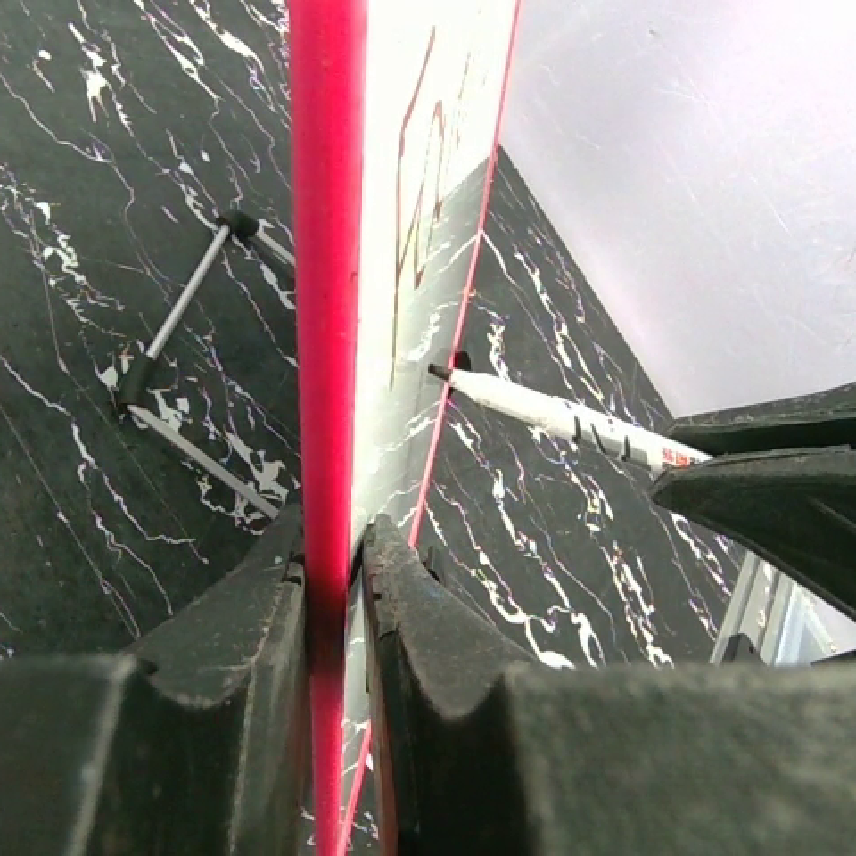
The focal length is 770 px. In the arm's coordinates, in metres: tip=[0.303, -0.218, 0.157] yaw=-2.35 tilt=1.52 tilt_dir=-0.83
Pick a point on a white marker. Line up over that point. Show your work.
White marker: at (553, 414)
Going straight down, the gripper lands at: (33, 696)
Error right in the image ≈ 0.063 m
Error up in the image ≈ 0.051 m
Image right, in the arm's axes = (cos(yaw), sin(yaw)) = (cos(-2.35), sin(-2.35)) = (-0.703, -0.711)
Image up, in the arm's axes = (-sin(yaw), cos(yaw)) = (0.711, -0.703)
Move = error right × image right + error up × image up = 0.063 × (-0.703, -0.711) + 0.051 × (0.711, -0.703) = (-0.008, -0.081) m
Target = tip + move = (0.303, -0.218) + (-0.008, -0.081) = (0.295, -0.299) m
Distance to move = √((-0.008)² + (-0.081)²) = 0.081 m
Lined up before the move (within 0.02 m)? 0.081 ≥ 0.02, so no
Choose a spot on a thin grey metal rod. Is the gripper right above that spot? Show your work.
Thin grey metal rod: at (222, 232)
Going straight down, the gripper lands at: (33, 696)
Error right in the image ≈ 0.036 m
Error up in the image ≈ 0.235 m
Image right, in the arm's axes = (cos(yaw), sin(yaw)) = (cos(-2.35), sin(-2.35)) = (-0.703, -0.711)
Image up, in the arm's axes = (-sin(yaw), cos(yaw)) = (0.711, -0.703)
Move = error right × image right + error up × image up = 0.036 × (-0.703, -0.711) + 0.235 × (0.711, -0.703) = (0.142, -0.191) m
Target = tip + move = (0.303, -0.218) + (0.142, -0.191) = (0.445, -0.409) m
Distance to move = √(0.142² + (-0.191)²) = 0.238 m
Lined up (within 0.02 m)? 0.238 ≥ 0.02, so no
